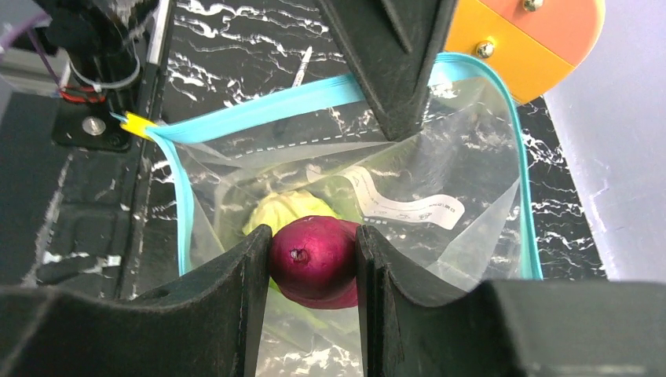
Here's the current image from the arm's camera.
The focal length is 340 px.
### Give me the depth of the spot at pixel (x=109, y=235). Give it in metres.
About 0.329 metres.

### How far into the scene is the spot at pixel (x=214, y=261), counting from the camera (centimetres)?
The spot at pixel (x=214, y=261) sits about 9.8 centimetres away.

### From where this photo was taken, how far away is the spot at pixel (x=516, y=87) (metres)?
It's about 0.475 metres away.

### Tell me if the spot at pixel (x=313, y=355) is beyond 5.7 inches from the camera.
yes

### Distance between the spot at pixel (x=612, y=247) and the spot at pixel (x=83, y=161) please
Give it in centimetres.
Around 78.8 centimetres.

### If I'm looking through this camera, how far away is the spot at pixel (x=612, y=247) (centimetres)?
58.6 centimetres or so.

